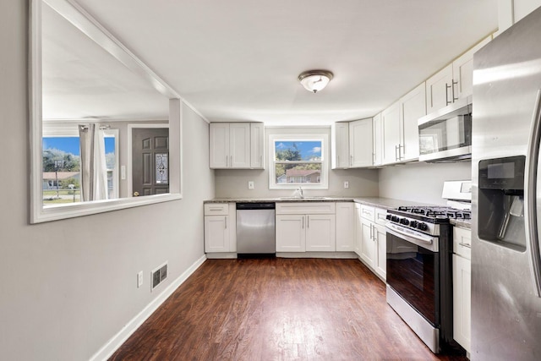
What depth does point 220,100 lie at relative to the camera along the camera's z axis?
3174 mm

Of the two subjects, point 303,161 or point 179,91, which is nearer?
point 179,91

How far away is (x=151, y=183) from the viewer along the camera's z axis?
4.55m

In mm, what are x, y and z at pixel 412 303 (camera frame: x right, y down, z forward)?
(1104, 957, 2070)

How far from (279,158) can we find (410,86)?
7.99ft

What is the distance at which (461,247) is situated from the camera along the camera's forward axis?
170 centimetres

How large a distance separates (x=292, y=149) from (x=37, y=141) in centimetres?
378

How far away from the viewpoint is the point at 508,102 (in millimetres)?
1030

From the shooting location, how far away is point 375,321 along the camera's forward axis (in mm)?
2191

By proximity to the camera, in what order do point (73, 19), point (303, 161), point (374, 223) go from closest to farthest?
point (73, 19) < point (374, 223) < point (303, 161)

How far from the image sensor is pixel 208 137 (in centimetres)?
427

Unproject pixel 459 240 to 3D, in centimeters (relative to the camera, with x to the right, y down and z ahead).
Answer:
(121, 39, 172)

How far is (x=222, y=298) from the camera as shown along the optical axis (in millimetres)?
2656

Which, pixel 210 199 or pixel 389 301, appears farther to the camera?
pixel 210 199

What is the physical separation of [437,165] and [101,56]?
342 cm

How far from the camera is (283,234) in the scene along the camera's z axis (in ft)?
13.1

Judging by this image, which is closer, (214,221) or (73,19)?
(73,19)

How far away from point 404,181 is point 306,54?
2.44 metres

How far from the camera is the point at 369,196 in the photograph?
462 centimetres

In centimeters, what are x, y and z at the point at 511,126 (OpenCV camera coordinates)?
(91, -20, 101)

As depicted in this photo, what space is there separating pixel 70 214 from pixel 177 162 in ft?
5.18

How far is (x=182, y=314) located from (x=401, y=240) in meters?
1.99

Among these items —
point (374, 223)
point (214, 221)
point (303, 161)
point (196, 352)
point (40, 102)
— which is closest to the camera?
point (40, 102)
